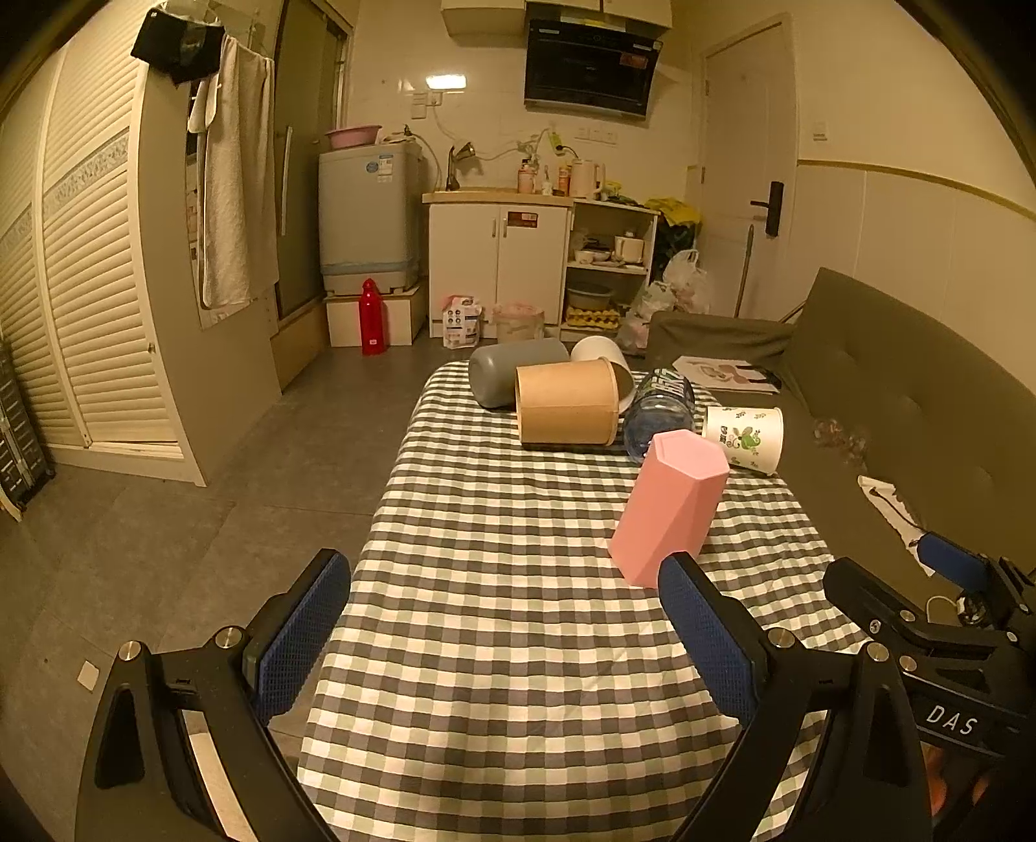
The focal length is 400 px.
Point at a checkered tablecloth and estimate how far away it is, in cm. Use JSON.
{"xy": [518, 648], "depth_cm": 20.9}
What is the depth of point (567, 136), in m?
1.802
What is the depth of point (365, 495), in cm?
104.7
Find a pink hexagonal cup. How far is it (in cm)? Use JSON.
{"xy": [667, 506], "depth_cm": 21.8}
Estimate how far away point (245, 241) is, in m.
0.972
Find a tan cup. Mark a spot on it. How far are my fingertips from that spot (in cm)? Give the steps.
Where the fingertips would meet: pixel (502, 547), depth ≈ 13.1 cm
Tan cup: pixel (567, 402), depth ≈ 34.7 cm
Forward = object depth − fingertip depth = 34.7 − 13.1 = 21.6 cm
Right of the fingertips ≈ 5.7 cm
Down from the fingertips ≈ -7.1 cm
Straight-line distance = √(forward² + right² + down²) = √(21.6² + 5.7² + (-7.1)²) = 23.4 cm
